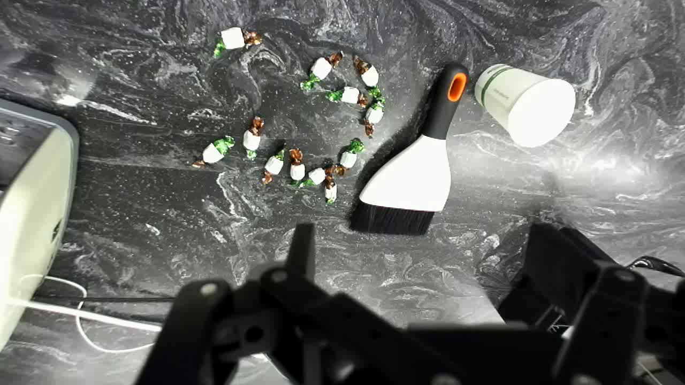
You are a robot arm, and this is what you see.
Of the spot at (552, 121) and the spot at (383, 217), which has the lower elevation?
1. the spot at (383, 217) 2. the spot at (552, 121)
1.
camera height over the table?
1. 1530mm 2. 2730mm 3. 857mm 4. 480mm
4.
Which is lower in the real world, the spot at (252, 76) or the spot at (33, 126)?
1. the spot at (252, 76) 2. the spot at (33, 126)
1.
